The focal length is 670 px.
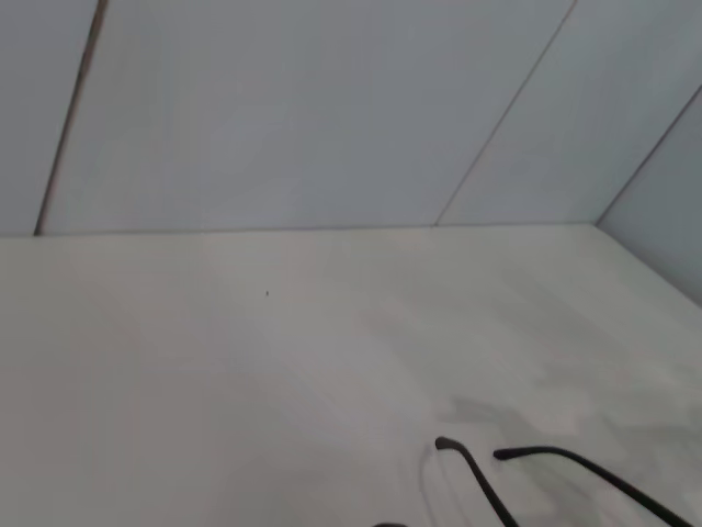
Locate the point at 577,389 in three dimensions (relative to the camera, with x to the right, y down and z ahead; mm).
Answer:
(203, 107, 586)

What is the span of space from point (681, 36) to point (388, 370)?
54.0cm

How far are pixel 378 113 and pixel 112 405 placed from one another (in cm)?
30.7

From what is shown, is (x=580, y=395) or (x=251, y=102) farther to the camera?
(x=580, y=395)

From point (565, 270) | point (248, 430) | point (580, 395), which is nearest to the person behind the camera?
point (248, 430)

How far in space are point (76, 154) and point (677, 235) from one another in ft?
2.608

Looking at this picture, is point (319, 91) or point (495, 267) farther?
point (495, 267)

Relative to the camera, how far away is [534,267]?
0.766 m

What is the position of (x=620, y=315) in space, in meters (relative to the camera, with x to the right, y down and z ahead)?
(0.314, 0.056, 0.765)

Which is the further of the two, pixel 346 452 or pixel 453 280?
pixel 453 280

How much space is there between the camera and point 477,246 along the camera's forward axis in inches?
29.05

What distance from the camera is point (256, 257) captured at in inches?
20.61

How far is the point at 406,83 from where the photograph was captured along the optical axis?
53.0 centimetres

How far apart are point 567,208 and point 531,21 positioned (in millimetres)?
389

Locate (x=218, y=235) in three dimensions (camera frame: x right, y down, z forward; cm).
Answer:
(-9.8, -2.4, 52.4)

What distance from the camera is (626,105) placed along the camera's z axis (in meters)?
0.784

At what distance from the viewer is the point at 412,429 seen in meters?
0.443

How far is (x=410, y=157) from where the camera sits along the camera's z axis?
607 millimetres

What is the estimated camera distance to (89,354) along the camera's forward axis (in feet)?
1.222

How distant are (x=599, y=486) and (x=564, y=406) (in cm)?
7.9

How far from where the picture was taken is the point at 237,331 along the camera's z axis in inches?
17.42

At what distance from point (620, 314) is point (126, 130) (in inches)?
23.24

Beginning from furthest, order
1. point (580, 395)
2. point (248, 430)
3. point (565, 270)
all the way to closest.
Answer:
point (565, 270)
point (580, 395)
point (248, 430)
